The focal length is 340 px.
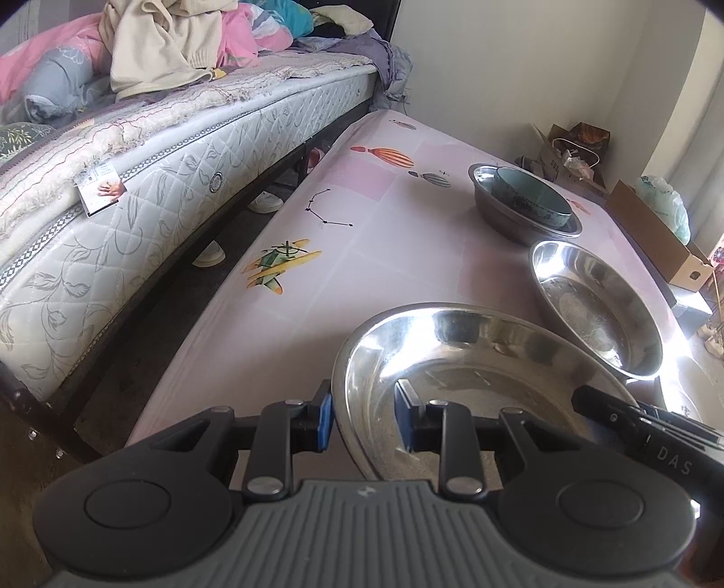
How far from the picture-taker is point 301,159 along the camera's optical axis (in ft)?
3.416

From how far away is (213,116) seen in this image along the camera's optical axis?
0.472 meters

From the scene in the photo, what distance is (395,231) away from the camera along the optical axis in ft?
1.096

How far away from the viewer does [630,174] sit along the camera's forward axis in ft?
3.701

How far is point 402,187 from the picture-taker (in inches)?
15.99

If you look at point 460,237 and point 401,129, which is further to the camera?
point 401,129

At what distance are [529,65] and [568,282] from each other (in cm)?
177.5

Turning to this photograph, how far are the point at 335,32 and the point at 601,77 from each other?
4.860 feet

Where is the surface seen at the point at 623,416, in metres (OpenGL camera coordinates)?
(0.141, -0.059, -0.137)

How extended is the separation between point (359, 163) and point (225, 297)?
0.925 feet

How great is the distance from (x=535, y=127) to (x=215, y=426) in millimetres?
2100

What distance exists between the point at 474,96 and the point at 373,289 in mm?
1850

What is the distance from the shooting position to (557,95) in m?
1.387

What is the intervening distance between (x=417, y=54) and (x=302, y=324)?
1913mm

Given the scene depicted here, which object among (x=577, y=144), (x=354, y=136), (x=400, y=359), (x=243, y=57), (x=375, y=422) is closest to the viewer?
(x=375, y=422)

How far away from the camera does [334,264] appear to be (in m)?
0.278

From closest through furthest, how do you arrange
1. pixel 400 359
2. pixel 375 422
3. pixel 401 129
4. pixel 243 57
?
pixel 375 422 < pixel 400 359 < pixel 401 129 < pixel 243 57

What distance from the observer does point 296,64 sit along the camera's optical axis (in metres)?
0.798

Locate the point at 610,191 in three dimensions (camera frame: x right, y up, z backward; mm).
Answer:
(1219, 585, -1269)

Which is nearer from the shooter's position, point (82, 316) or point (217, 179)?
point (82, 316)

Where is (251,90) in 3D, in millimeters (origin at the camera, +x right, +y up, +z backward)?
(-232, 447, -556)

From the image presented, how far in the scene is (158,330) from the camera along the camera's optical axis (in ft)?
2.291

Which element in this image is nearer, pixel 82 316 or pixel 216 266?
pixel 82 316
